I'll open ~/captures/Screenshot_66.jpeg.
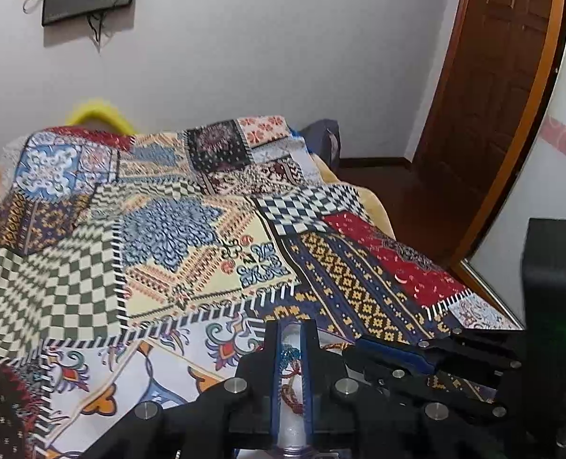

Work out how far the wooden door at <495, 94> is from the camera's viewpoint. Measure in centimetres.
Maybe 127.2 centimeters.
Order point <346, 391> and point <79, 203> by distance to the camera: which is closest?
The nearer one is point <346, 391>.
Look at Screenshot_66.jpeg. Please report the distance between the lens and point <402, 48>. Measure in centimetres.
Around 147.6 centimeters.
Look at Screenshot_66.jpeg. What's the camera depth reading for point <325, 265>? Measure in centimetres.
Estimated at 30.4 centimeters.
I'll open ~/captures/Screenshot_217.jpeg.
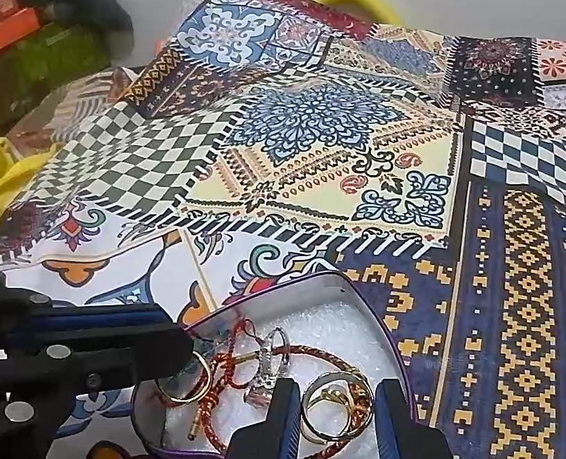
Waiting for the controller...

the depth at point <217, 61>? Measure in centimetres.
Estimated at 55.9 centimeters.
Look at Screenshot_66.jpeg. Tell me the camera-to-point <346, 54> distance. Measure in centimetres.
139.3 centimeters, roughly.
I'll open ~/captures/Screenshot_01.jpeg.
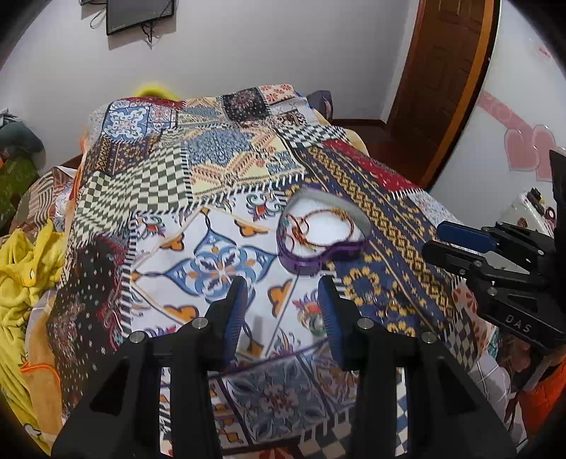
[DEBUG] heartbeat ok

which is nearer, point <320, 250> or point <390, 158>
Point <320, 250> is nearer the lens.
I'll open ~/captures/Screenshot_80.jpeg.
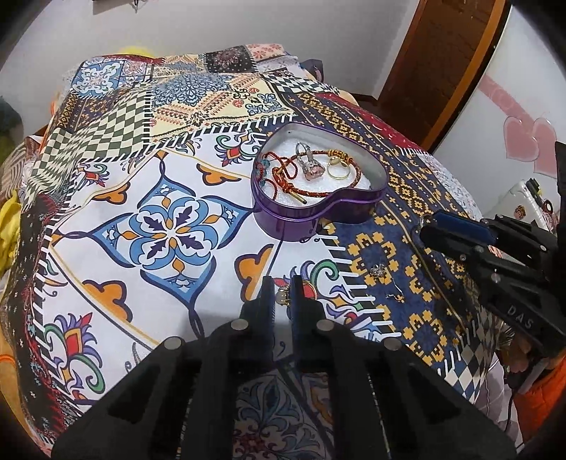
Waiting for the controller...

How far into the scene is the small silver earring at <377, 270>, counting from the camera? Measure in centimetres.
The camera is 14.1 centimeters from the small silver earring at <377, 270>.
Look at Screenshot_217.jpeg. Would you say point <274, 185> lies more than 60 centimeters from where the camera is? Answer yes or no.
no
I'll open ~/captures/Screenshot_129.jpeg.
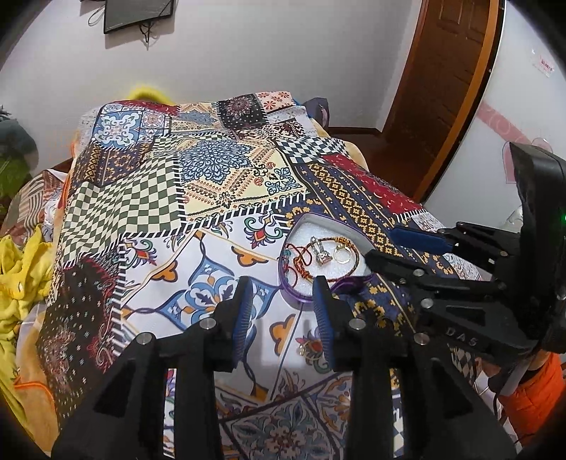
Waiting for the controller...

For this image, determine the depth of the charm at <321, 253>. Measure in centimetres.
21.7 centimeters or so.
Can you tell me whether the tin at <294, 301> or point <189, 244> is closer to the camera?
Looks like the tin at <294, 301>.
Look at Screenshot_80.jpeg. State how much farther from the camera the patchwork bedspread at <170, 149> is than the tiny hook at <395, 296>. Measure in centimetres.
That's about 5.0 centimeters.
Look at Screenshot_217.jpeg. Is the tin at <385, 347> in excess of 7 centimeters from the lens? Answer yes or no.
yes
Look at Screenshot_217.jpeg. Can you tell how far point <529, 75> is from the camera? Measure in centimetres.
That's 52.3 centimeters.
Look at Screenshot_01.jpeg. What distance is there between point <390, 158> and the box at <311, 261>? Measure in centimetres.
~178.7 centimeters
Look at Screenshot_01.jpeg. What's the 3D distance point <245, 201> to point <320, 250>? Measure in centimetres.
Estimated: 12.5 centimeters.
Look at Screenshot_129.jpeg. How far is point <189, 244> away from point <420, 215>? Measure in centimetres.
It comes to 34.6 centimeters.
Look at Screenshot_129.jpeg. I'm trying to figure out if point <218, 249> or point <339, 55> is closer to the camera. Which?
Pretty sure it's point <218, 249>.
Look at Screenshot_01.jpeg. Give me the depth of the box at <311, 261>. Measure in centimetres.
19.9 centimeters from the camera.
